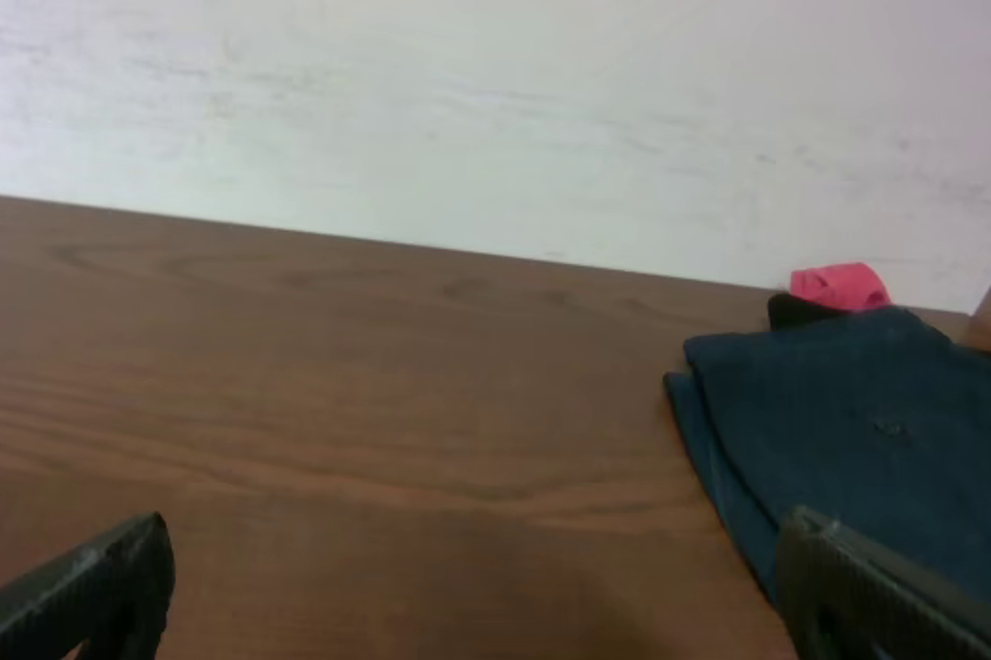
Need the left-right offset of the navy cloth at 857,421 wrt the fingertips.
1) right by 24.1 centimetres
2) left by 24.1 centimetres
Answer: 1
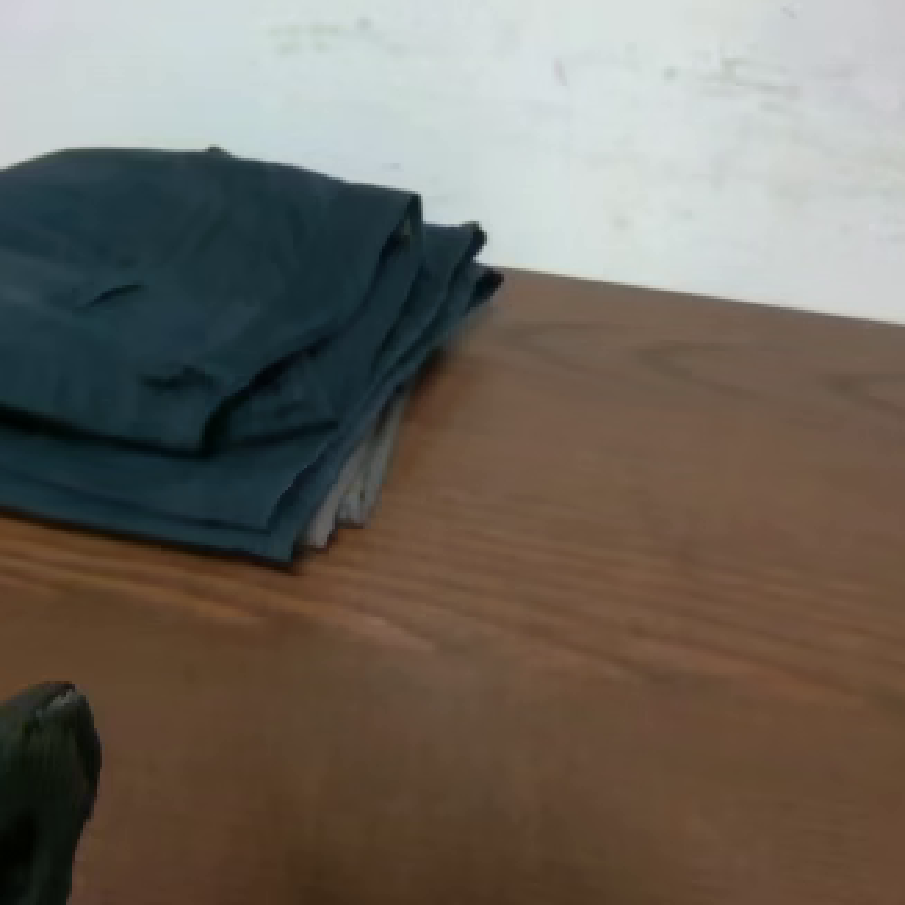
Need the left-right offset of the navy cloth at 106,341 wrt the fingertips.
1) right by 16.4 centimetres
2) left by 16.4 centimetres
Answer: 2
